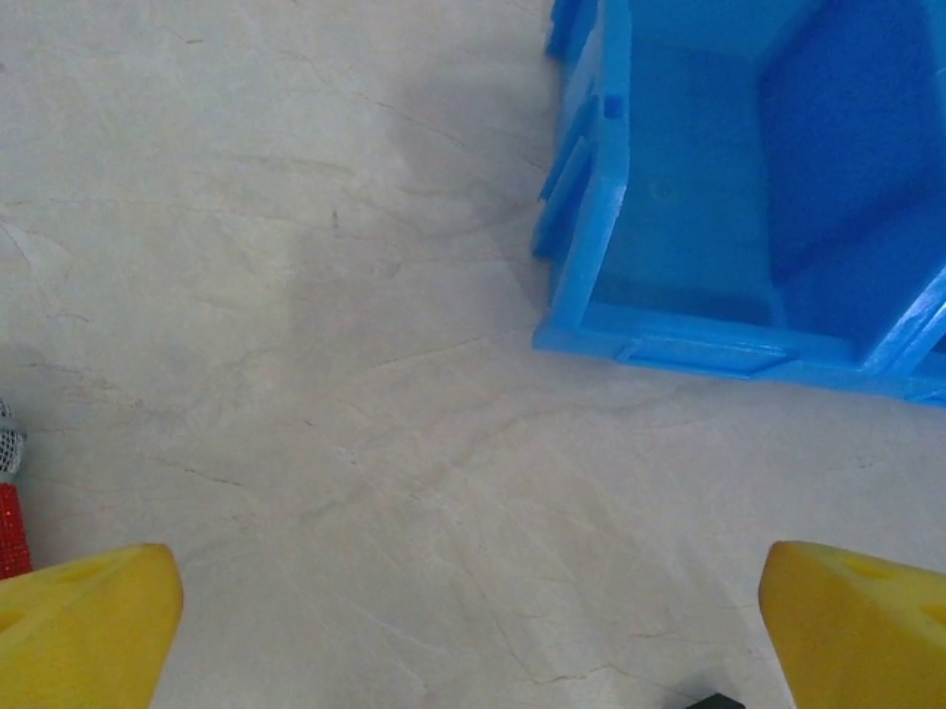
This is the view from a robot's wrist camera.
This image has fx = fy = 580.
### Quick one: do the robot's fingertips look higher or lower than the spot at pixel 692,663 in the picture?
higher

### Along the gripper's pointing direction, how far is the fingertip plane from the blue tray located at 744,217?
around 27 centimeters

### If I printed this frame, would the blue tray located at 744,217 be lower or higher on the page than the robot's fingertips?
higher

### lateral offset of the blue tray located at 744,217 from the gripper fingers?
right by 16 centimeters

